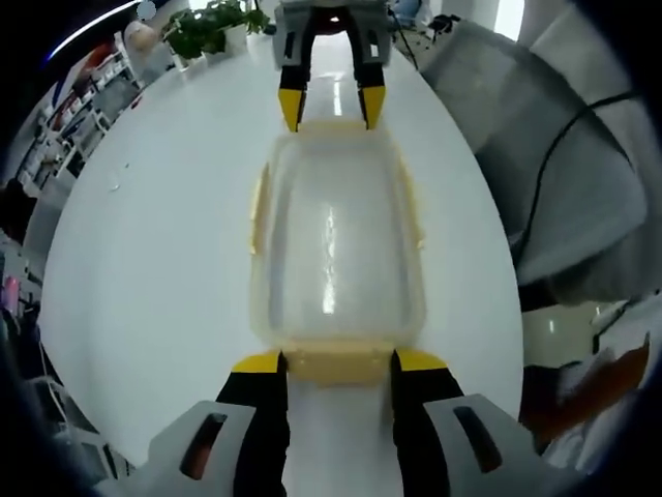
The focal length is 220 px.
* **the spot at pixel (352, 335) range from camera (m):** 0.136
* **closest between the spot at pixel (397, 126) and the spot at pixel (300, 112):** spot at pixel (300, 112)
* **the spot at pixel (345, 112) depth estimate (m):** 0.254
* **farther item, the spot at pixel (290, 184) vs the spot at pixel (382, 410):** spot at pixel (290, 184)
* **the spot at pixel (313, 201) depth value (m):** 0.191
